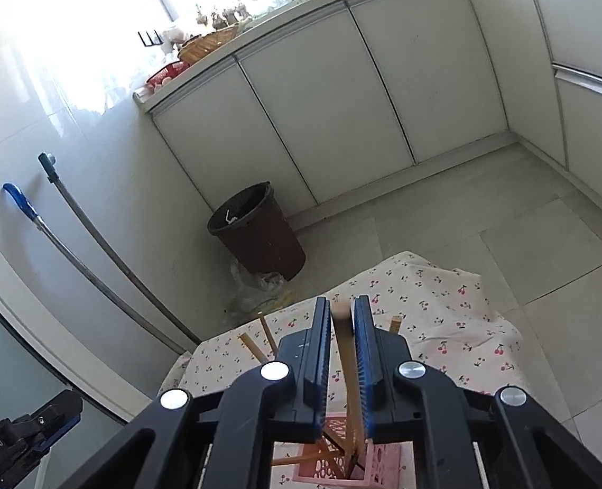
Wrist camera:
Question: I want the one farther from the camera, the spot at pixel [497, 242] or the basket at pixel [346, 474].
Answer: That would be the spot at pixel [497, 242].

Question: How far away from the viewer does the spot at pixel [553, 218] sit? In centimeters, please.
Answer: Roughly 70.5 cm from the viewpoint.

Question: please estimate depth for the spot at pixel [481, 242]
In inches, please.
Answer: It's roughly 31.5 in from the lens.

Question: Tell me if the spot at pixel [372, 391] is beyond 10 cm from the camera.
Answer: no

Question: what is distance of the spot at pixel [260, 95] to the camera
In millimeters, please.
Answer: Close to 1007 mm.

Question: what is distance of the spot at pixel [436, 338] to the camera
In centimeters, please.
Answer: 38.9 cm or so.

